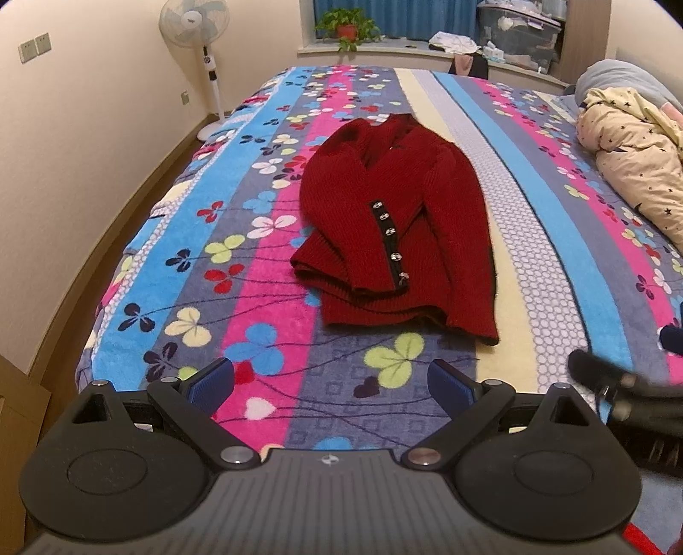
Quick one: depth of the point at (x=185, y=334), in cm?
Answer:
Around 39.0 cm.
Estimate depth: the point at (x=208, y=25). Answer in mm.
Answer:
Around 1273 mm.
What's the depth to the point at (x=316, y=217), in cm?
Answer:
Around 47.1 cm.
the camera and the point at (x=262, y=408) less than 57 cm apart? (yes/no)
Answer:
Yes.
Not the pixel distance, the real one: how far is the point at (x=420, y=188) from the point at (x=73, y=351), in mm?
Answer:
Around 1275 mm.
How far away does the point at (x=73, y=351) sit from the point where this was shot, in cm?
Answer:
Around 90.1 cm.
